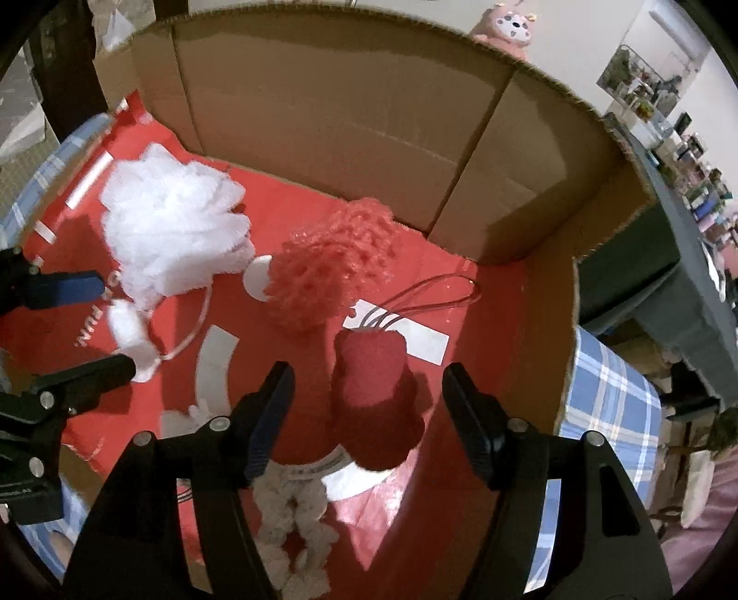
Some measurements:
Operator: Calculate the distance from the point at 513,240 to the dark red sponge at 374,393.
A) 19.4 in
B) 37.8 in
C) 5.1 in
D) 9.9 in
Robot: C
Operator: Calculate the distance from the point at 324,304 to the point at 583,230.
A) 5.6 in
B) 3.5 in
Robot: A
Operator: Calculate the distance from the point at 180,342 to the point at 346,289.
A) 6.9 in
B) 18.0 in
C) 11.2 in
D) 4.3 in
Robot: D
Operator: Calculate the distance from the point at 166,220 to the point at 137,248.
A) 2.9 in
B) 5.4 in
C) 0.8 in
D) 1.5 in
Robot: C
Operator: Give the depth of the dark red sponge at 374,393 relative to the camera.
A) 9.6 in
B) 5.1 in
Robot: B
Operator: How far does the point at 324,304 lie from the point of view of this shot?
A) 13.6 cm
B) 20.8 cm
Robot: A
